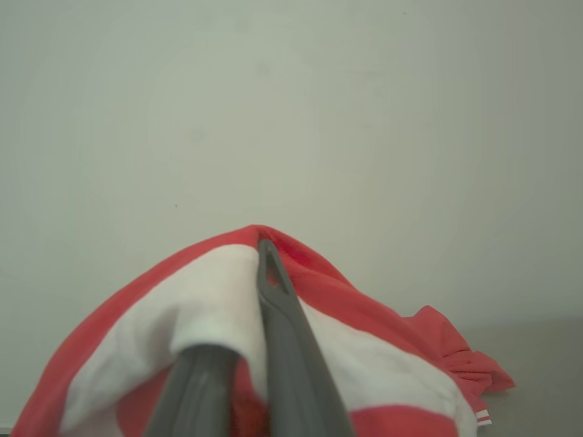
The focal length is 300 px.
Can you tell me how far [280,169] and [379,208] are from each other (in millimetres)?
221

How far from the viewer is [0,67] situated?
1.709 ft

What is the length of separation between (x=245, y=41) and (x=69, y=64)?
0.34m

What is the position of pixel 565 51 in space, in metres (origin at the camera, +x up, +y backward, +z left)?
(0.329, -0.627, -0.541)

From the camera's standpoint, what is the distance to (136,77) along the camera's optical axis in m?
0.56

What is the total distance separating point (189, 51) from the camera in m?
0.56

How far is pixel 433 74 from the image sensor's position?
61.0 centimetres

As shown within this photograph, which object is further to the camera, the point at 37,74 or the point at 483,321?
the point at 483,321

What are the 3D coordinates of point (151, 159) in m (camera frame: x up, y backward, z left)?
(0.119, -0.581, 0.281)

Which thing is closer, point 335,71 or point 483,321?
point 335,71

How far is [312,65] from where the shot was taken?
1.924 ft

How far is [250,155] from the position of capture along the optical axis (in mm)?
601

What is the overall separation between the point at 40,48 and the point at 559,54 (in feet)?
3.30

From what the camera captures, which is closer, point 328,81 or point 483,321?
point 328,81

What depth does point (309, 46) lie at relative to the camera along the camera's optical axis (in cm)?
58.0

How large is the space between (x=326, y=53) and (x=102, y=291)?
670 millimetres

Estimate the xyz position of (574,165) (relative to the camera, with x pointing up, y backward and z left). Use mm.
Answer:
(110, -663, -594)

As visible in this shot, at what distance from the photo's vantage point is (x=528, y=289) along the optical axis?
0.70 m

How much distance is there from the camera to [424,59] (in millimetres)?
604

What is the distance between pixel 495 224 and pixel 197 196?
63.6 cm

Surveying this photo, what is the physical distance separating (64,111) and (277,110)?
1.369 feet
